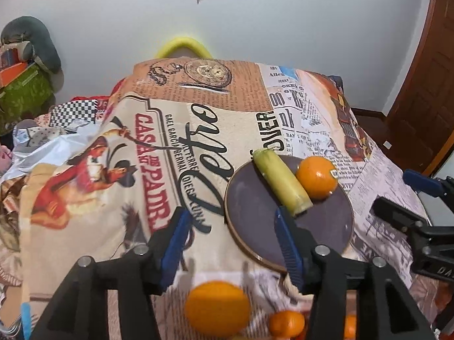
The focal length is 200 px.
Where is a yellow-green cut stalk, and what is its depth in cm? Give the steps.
Location: (284, 184)
Edges: (270, 187), (292, 172)
Span in pixels = √((292 - 270)² + (187 - 172)²) = 27 px
True span ≈ 3.8 cm
Distance = focal length · true span / span in pixels = 200 · 3.8 / 27 = 28.1 cm
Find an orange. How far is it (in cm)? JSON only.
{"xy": [216, 307], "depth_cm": 14.8}
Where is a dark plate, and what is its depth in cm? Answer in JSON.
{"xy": [251, 203], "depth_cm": 27.1}
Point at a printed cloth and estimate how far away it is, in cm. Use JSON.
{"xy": [183, 122], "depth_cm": 38.6}
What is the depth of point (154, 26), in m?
0.941
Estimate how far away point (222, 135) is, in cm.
38.4
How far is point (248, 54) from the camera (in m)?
1.201
